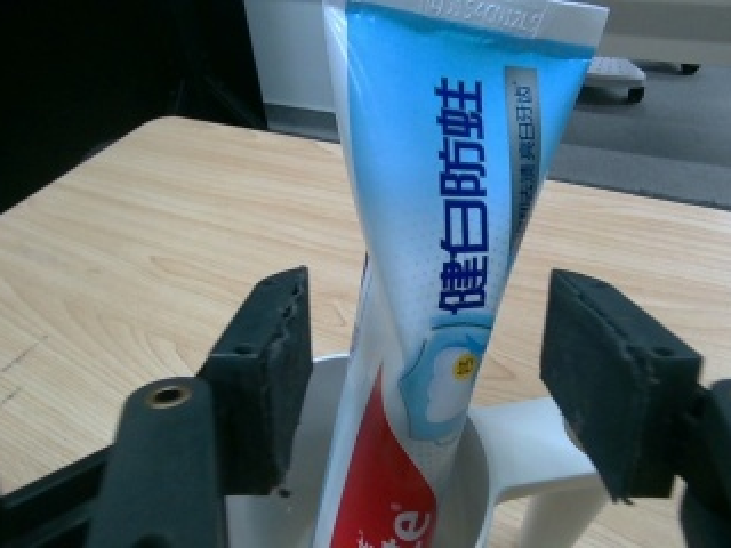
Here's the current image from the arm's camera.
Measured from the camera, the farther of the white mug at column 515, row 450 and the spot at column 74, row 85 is the spot at column 74, row 85.
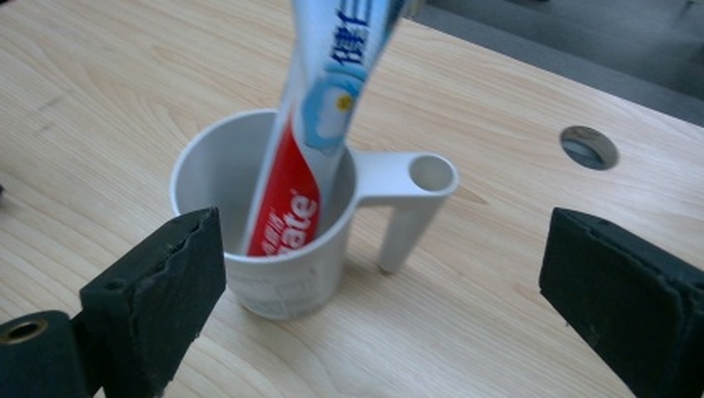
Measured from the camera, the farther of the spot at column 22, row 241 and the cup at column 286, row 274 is the spot at column 22, row 241.
